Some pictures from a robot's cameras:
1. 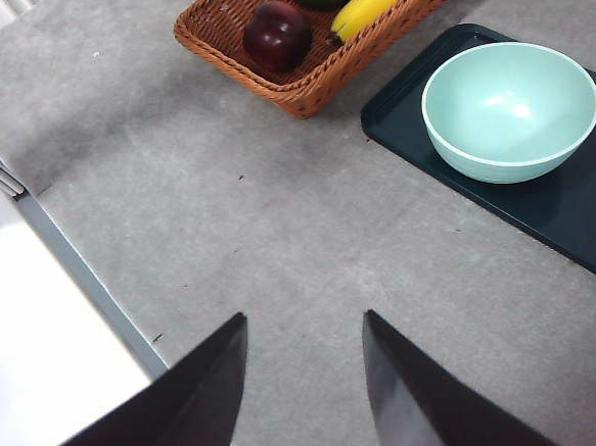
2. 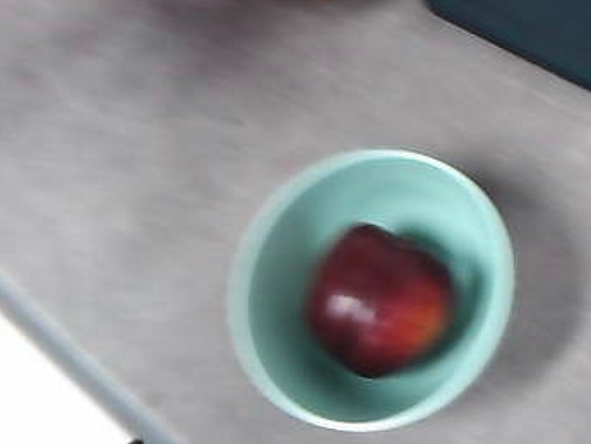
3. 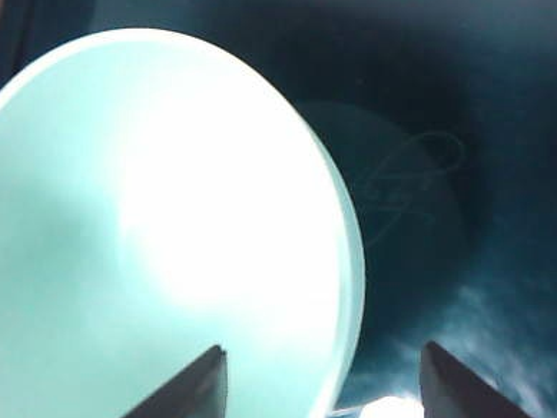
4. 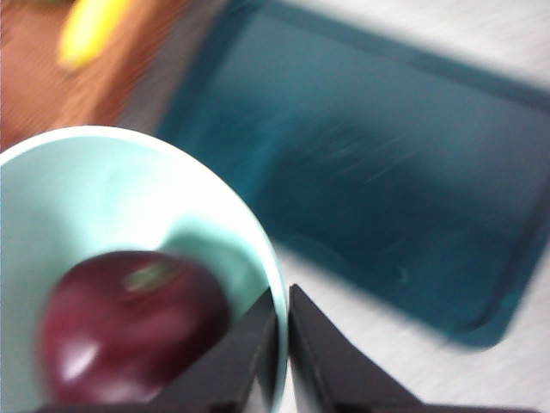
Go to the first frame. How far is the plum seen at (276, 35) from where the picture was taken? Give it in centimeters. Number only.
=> 43.0
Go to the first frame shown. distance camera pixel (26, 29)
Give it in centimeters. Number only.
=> 63.2
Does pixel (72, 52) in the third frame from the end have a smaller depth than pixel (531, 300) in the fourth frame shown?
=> No.
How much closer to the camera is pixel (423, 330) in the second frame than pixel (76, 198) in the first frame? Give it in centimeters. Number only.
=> 14.4
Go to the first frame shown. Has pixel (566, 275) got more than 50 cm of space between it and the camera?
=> No.
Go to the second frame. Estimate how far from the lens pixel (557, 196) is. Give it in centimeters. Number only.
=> 34.7
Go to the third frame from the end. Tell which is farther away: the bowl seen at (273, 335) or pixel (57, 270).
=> pixel (57, 270)
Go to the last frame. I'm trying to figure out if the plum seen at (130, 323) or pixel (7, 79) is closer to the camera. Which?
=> plum seen at (130, 323)
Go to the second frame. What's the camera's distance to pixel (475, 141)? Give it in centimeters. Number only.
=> 37.5
